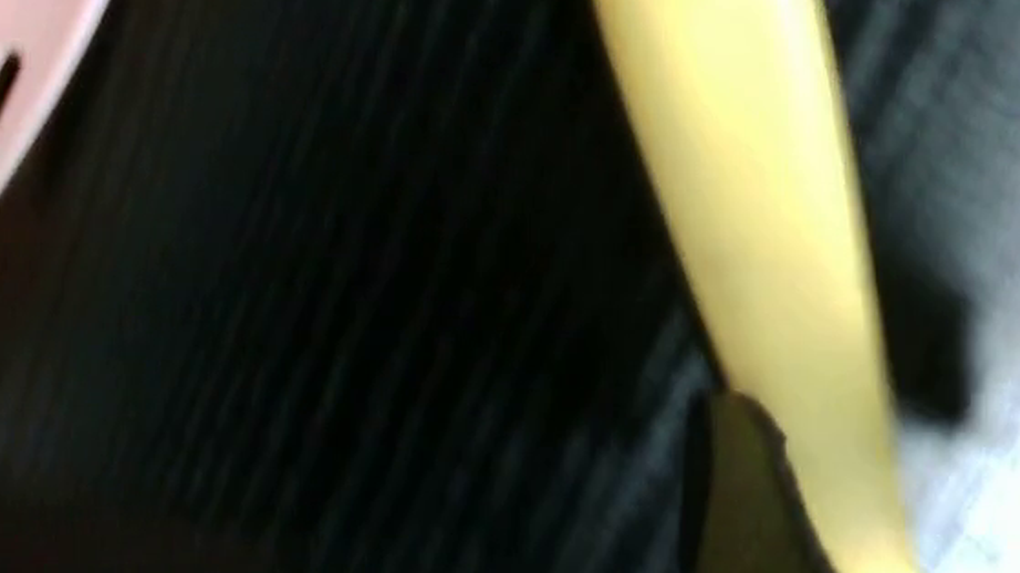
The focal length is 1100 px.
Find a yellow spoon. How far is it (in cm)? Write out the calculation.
Pixel: (708, 6)
Edge pixels: (684, 267), (861, 222)
Apparent span = sqrt((861 - 684)^2 + (267 - 222)^2) = 183 px
Physical span: about 2.0 cm
Distance = focal length * physical span / apparent span = 1100 * 2.0 / 183 = 12.0 cm
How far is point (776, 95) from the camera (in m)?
0.11
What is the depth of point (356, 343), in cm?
12.8
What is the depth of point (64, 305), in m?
0.13
